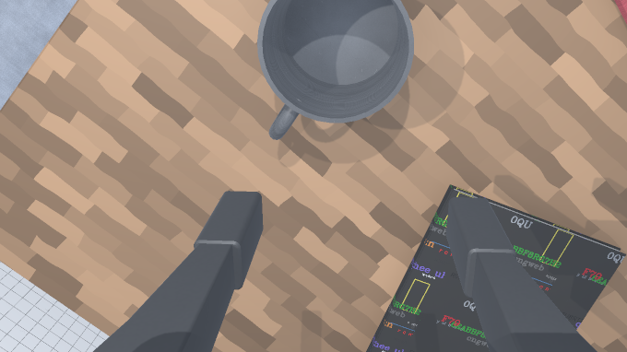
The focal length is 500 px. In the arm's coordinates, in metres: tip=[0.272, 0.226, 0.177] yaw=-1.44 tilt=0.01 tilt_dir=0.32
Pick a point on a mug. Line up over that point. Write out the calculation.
Mug: pixel (334, 46)
Going straight down, the gripper lands at: (358, 52)
Error right in the picture ≈ -0.019 m
Error up in the picture ≈ 0.004 m
Picture right, in the arm's axes = (cos(yaw), sin(yaw)) = (cos(-1.44), sin(-1.44)) = (0.130, -0.991)
Picture up, in the arm's axes = (-sin(yaw), cos(yaw)) = (0.991, 0.130)
Move = error right × picture right + error up × picture up = -0.019 × (0.130, -0.991) + 0.004 × (0.991, 0.130) = (0.001, 0.019) m
Goal = tip + move = (0.272, 0.226) + (0.001, 0.019) = (0.273, 0.245) m
Length of the move = √(0.001² + 0.019²) = 0.019 m
Lined up before moving (within 0.02 m)? 0.019 < 0.02, so yes
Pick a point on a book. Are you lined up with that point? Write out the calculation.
Book: pixel (452, 317)
Going straight down, the gripper lands at: (358, 52)
Error right in the picture ≈ 0.089 m
Error up in the picture ≈ -0.234 m
Picture right, in the arm's axes = (cos(yaw), sin(yaw)) = (cos(-1.44), sin(-1.44)) = (0.130, -0.991)
Picture up, in the arm's axes = (-sin(yaw), cos(yaw)) = (0.991, 0.130)
Move = error right × picture right + error up × picture up = 0.089 × (0.130, -0.991) + (-0.234) × (0.991, 0.130) = (-0.220, -0.119) m
Goal = tip + move = (0.272, 0.226) + (-0.220, -0.119) = (0.052, 0.107) m
Length of the move = √((-0.220)² + (-0.119)²) = 0.250 m
Lined up (within 0.02 m)? 0.250 ≥ 0.02, so no
